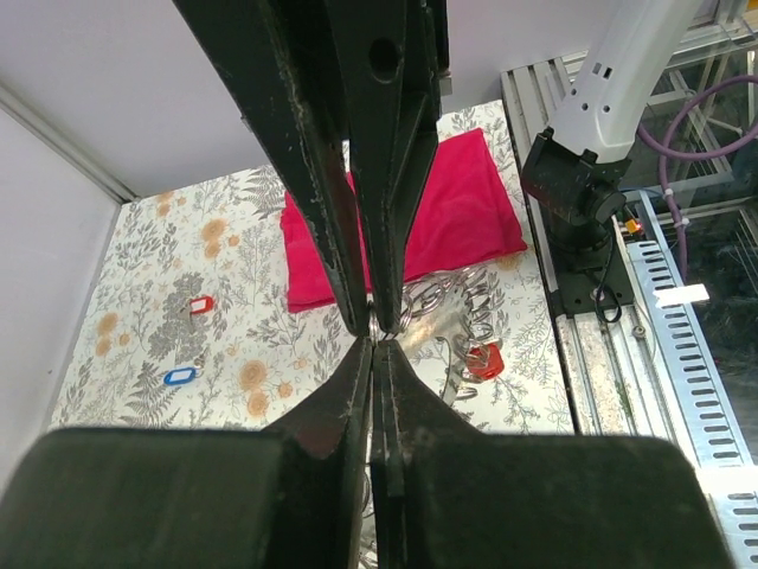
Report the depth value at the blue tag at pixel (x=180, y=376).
roughly 62.2 centimetres
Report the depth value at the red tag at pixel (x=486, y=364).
roughly 49.6 centimetres
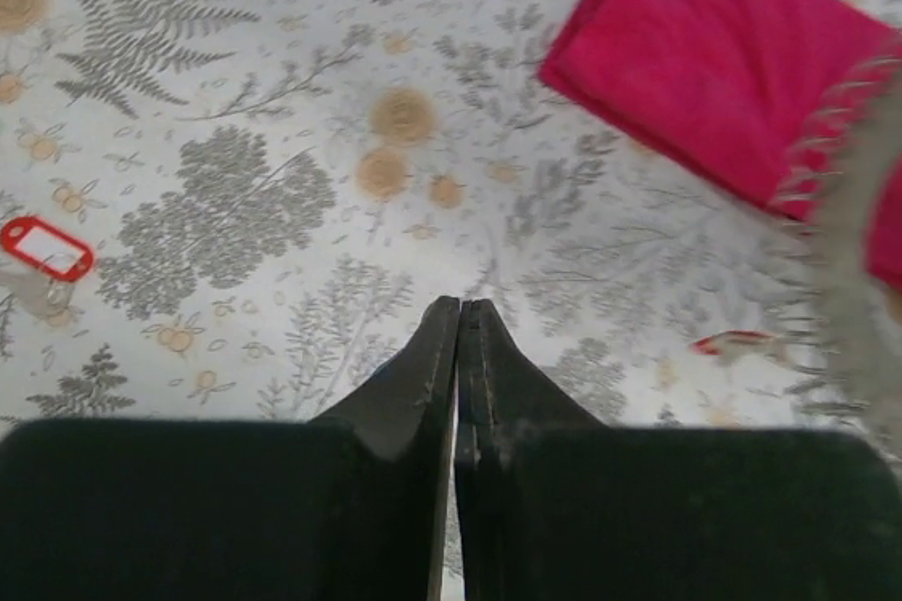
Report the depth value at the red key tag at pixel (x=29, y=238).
roughly 31.8 centimetres
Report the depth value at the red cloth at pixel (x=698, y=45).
roughly 42.4 centimetres
